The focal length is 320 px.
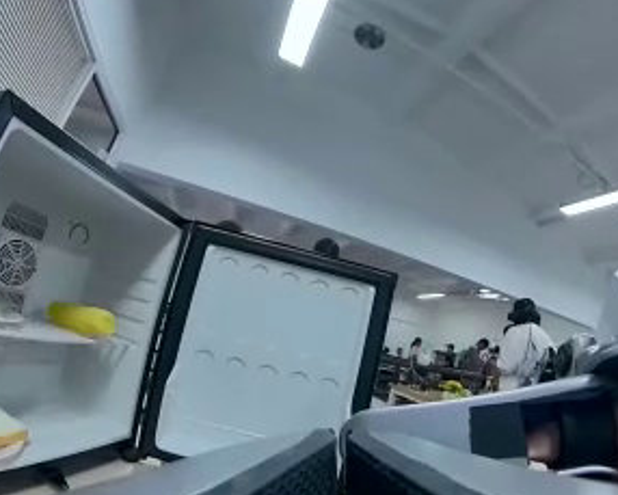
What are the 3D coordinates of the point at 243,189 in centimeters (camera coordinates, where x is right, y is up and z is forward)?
(-62.1, 55.0, 304.4)

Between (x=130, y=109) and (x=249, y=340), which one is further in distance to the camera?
(x=130, y=109)

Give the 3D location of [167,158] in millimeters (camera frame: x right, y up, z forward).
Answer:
(-1320, 829, 2909)

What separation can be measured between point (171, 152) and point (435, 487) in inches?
129.48

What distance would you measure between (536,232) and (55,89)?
5.146 metres

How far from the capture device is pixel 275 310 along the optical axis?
1.985ft

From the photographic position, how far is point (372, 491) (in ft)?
0.271

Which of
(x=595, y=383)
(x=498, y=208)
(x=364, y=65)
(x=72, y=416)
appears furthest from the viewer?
(x=498, y=208)

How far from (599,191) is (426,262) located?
7.226 feet

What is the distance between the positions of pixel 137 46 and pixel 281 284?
278.2cm

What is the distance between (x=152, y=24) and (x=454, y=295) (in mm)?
4811

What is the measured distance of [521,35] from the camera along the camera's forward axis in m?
1.892

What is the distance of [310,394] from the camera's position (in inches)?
22.56

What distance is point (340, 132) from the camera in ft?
10.650

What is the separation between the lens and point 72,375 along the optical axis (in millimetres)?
579

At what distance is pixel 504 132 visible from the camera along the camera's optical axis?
283.8 cm

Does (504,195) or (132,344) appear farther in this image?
(504,195)

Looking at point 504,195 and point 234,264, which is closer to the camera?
point 234,264

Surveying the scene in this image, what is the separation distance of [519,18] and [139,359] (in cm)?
284.8

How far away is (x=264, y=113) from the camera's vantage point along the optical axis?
3099mm

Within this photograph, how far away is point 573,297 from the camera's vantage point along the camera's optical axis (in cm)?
393.3

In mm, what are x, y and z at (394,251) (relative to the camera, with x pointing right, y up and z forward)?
(899, -42, 3354)

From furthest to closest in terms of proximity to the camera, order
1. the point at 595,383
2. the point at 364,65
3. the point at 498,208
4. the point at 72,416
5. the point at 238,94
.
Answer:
the point at 498,208
the point at 238,94
the point at 364,65
the point at 72,416
the point at 595,383
